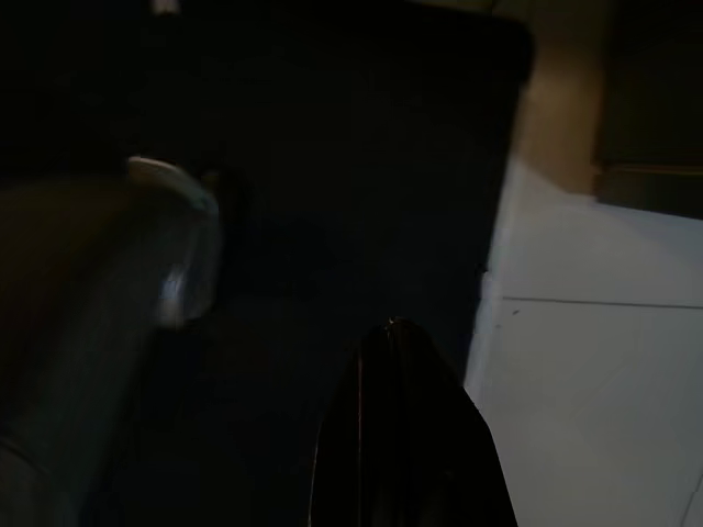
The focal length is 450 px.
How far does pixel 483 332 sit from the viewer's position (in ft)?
2.288

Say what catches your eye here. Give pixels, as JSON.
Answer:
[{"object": "pale floor tiles", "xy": [604, 373]}]

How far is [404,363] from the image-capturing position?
8.3cm

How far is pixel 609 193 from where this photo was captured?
64.1cm

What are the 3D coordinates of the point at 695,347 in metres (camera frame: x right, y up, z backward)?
(0.604, -0.157, -0.778)

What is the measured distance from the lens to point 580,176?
660mm

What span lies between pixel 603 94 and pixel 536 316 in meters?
0.338

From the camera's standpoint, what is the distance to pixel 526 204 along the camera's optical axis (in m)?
0.659

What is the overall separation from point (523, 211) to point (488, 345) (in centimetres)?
21.6

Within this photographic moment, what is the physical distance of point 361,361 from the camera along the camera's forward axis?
0.084 meters

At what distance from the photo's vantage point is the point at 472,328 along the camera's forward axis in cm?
69.5

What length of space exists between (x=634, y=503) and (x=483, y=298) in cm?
52.3

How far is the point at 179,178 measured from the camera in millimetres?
259

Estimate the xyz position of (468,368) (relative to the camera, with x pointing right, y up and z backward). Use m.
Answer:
(0.185, -0.176, -0.707)
